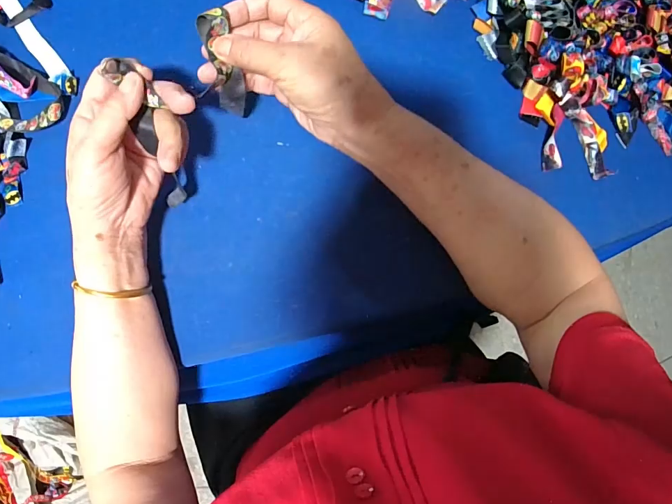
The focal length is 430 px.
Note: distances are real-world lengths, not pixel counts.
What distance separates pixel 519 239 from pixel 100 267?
0.31 m

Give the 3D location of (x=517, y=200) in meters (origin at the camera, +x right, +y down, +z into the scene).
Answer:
(0.136, -0.038, 0.294)

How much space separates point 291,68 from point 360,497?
10.64 inches

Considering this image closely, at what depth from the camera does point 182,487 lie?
1.054ft

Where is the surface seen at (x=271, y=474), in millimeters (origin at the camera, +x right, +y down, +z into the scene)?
(-37, 152, 263)

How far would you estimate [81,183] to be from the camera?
24.7cm

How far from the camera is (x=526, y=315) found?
0.33 meters

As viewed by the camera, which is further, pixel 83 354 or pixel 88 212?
pixel 83 354

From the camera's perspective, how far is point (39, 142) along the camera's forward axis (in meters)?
0.34

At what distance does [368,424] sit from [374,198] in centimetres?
18.4

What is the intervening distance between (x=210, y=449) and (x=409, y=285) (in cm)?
29.3

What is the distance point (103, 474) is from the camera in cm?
28.6

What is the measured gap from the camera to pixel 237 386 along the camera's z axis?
423mm

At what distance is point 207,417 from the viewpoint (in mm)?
447

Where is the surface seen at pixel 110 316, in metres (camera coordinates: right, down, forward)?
(-0.169, 0.049, 0.289)

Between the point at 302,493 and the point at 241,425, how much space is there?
21.9cm

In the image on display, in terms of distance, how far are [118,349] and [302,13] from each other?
0.29 metres

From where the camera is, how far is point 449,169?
0.28 m

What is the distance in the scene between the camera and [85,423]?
0.29m
